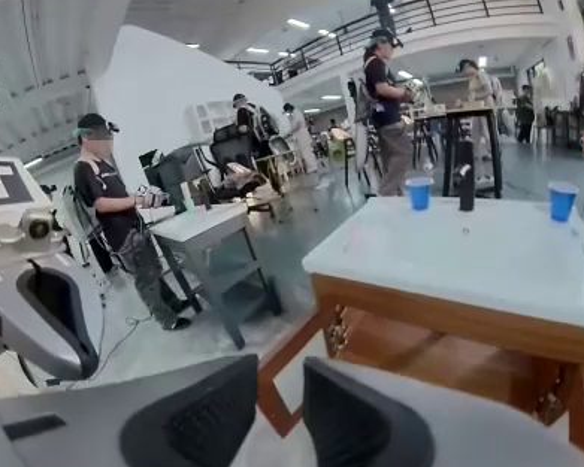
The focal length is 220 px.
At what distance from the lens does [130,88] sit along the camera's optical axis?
7.803 feet

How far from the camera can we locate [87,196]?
1.095 m

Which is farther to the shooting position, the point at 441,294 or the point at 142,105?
the point at 142,105

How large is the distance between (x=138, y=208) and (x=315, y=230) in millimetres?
1388

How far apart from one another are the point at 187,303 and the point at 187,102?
3247 mm

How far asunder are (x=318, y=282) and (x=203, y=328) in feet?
4.456

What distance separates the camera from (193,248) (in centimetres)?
99.4

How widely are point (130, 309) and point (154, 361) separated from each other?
1025 mm

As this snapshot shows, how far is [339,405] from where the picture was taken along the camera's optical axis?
0.071 m

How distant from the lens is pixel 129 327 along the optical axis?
1.685 meters

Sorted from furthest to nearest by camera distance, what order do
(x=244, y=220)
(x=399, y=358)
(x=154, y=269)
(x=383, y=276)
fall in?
(x=154, y=269)
(x=244, y=220)
(x=399, y=358)
(x=383, y=276)

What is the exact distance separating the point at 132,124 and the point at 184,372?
3570mm

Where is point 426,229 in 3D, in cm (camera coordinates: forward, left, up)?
(48.3, -31.3, 1.2)

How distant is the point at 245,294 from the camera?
57.48 inches

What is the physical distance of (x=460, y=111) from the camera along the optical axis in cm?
132.3

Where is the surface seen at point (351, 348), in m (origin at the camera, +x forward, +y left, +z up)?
(0.632, -0.186, -0.352)

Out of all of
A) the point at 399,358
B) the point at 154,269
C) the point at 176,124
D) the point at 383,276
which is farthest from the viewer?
the point at 176,124

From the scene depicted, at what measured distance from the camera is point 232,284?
1.179 m

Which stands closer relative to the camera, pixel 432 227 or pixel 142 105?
pixel 432 227

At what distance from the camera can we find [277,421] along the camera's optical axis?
1.352 feet

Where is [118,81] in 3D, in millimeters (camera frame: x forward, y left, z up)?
(2204, 2256, 2049)

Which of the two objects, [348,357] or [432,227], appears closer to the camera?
[432,227]

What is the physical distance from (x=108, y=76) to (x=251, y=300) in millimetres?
3319
